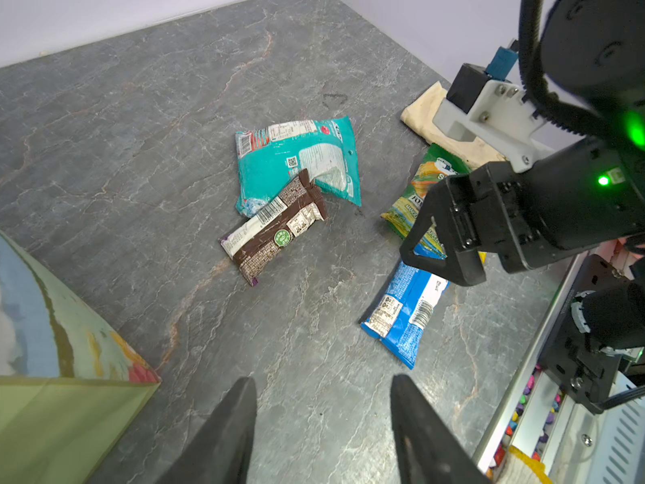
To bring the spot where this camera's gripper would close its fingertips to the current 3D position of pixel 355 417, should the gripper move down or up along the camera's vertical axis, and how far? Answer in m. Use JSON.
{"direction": "down", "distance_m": 0.103}

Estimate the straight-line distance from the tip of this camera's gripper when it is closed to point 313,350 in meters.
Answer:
0.189

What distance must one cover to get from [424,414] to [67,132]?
1.533ft

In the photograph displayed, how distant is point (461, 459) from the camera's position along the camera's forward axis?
62mm

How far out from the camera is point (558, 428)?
288mm

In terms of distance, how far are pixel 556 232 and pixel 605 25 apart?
0.347 ft

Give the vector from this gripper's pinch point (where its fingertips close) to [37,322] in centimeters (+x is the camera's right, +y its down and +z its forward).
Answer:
(-13.9, -1.3, 3.8)

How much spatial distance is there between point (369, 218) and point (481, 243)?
18.9 cm

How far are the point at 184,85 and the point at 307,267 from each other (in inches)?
12.81

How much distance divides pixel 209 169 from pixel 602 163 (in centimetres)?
35.8

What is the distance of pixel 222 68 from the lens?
0.434m

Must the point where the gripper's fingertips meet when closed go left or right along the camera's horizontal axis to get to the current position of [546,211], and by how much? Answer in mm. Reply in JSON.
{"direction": "right", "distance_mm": 134}

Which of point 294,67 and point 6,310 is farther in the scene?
point 294,67

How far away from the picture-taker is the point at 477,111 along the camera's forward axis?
0.201 m

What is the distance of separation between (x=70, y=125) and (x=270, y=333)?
1.169 ft

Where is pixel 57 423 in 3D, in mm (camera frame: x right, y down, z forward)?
(-145, 92, 148)

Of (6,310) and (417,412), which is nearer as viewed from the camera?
(417,412)

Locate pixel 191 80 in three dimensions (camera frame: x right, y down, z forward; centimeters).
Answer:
(-20.0, -23.2, 41.0)

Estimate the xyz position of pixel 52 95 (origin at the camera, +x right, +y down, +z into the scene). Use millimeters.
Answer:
(-361, -183, 356)

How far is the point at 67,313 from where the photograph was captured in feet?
0.525

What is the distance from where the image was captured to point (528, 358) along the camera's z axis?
0.314m

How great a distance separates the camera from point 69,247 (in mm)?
278

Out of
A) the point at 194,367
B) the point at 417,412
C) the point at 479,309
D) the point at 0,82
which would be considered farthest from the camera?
the point at 0,82

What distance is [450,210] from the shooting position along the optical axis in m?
0.175

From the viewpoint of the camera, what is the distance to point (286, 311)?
0.288m

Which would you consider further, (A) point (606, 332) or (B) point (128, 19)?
(B) point (128, 19)

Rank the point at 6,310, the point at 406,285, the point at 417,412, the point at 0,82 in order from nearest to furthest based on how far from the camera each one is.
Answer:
the point at 417,412, the point at 6,310, the point at 406,285, the point at 0,82
